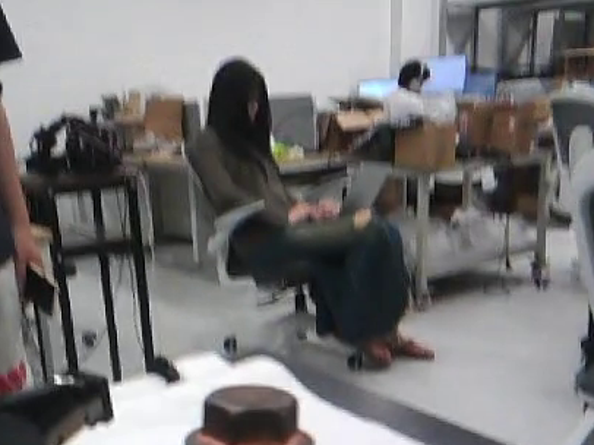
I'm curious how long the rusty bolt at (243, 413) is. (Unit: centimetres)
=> Somewhere around 1.5 centimetres.
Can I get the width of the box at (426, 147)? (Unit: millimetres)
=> I'd say 293 millimetres.
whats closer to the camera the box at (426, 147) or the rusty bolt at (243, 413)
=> The rusty bolt sits closer.
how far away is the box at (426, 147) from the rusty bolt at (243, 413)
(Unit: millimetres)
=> My estimate is 3639 millimetres.
